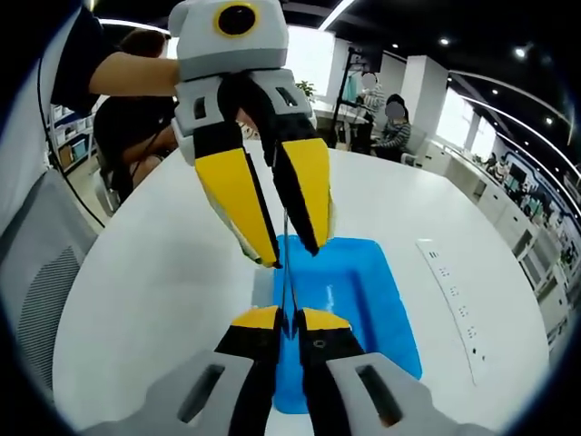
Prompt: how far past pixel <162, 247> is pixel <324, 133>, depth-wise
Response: around 2150 mm

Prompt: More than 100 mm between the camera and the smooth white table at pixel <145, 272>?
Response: yep

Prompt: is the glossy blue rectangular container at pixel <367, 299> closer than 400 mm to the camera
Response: yep

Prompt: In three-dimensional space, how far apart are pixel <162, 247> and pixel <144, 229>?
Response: around 60 mm

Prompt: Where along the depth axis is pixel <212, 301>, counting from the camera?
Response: around 180 mm

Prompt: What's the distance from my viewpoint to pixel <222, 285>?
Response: around 197 mm

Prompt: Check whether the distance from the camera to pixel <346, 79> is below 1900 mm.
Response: yep

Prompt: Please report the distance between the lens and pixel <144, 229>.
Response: around 236 mm

